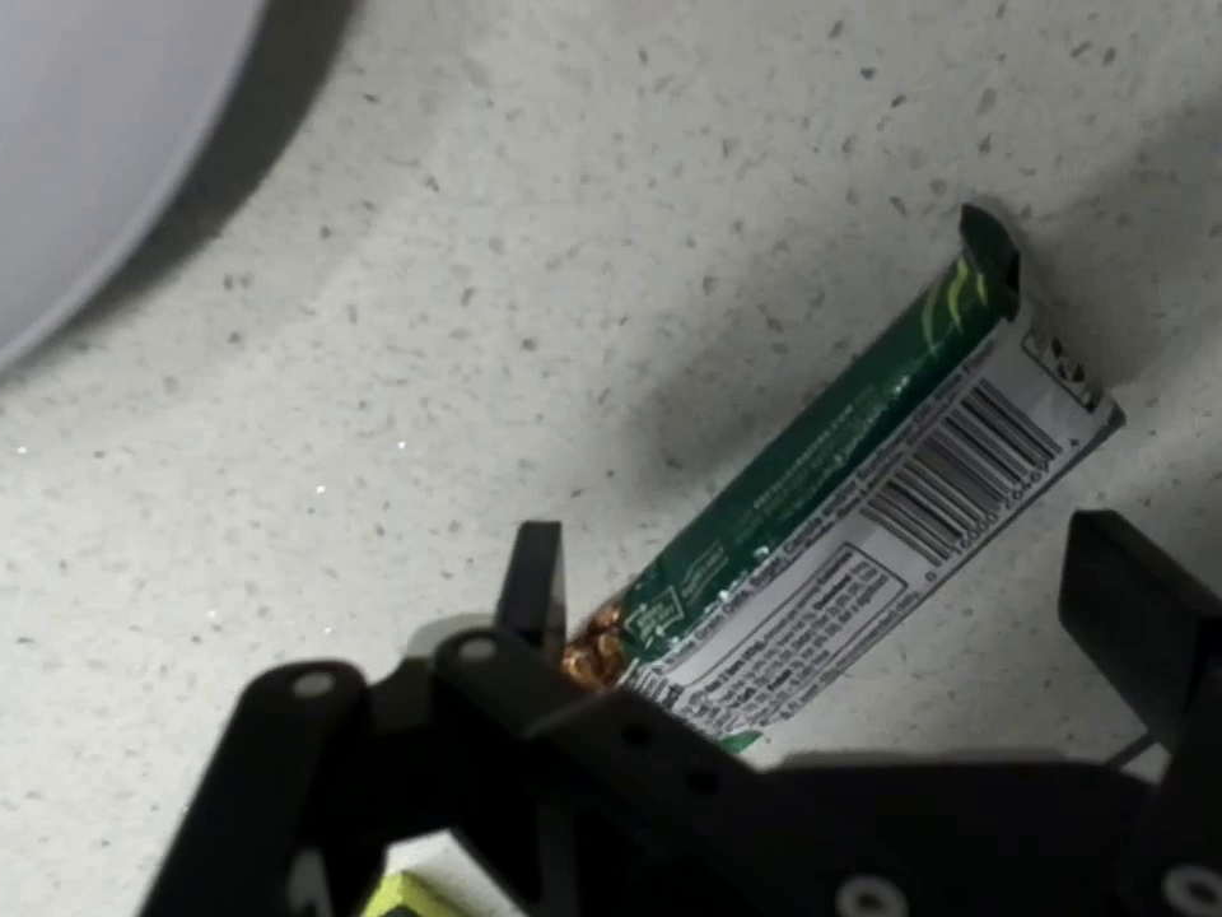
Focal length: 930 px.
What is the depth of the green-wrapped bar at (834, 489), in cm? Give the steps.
Physical size: about 4.3 cm
Edges: (776, 437), (941, 585)
Apparent size = sqrt((941 - 776)^2 + (585 - 437)^2) = 222 px
Depth = focal length * physical size / apparent size = 930 * 4.3 / 222 = 18.0 cm
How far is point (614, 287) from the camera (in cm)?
16.5
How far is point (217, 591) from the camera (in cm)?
18.4
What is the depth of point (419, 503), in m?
0.181
